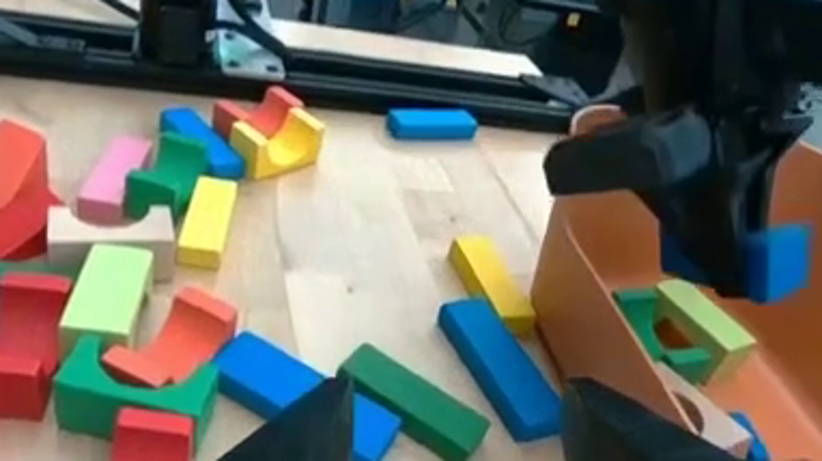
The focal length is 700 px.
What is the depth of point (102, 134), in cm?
46.2
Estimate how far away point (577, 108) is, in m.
0.631
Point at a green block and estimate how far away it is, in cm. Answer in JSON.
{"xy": [442, 423], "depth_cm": 31.9}
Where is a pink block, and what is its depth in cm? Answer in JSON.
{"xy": [125, 158], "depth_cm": 42.4}
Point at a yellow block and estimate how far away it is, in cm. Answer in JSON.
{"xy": [476, 259], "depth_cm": 42.6}
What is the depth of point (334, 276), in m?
0.403
